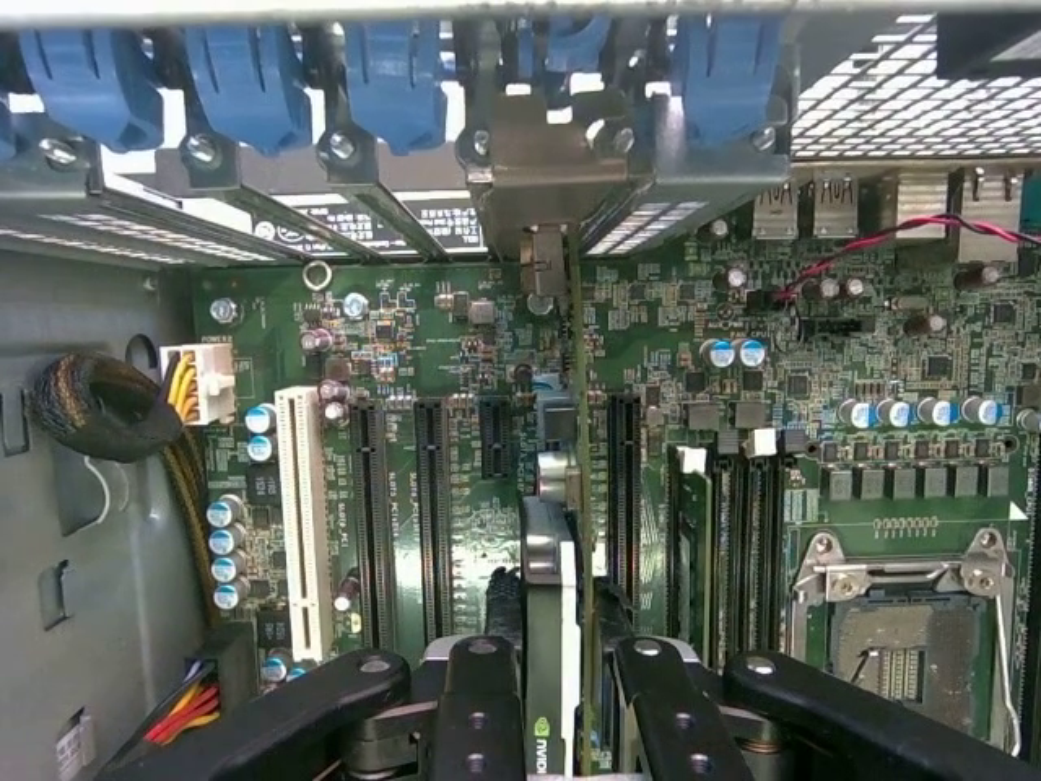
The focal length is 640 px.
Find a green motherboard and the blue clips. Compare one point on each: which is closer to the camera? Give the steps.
Green motherboard: pixel (441, 342), depth ≈ 20.4 cm
Blue clips: pixel (246, 83), depth ≈ 7.8 cm
Compare the depths: 7.8 < 20.4
Closer to the camera: blue clips
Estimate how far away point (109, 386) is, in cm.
15.6
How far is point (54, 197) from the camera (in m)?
0.094
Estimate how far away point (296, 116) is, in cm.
8.3
